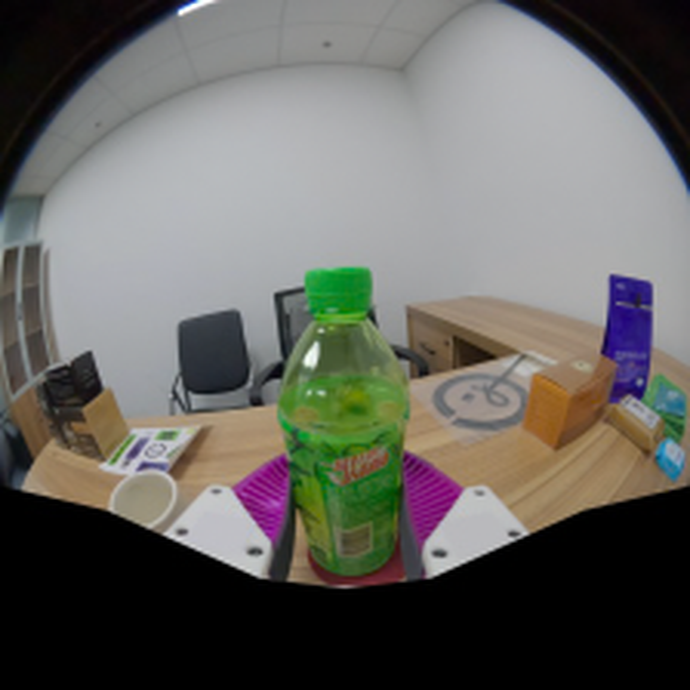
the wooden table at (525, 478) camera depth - 19.6 centimeters
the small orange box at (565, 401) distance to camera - 20.2 centimeters
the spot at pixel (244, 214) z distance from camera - 134.7 centimeters
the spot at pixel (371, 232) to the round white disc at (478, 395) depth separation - 112.4 centimeters
